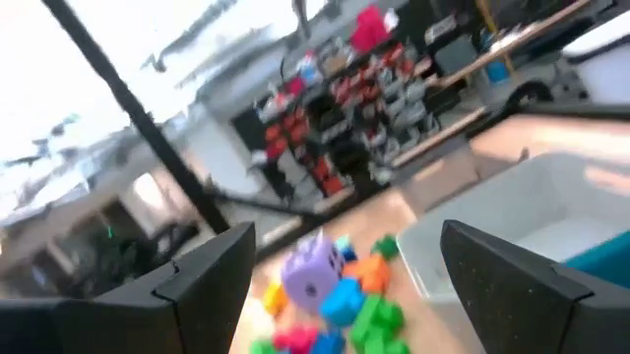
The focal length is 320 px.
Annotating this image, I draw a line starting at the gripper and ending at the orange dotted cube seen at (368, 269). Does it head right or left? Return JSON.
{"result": "right"}
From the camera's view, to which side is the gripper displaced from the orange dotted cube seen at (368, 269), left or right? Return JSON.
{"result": "left"}
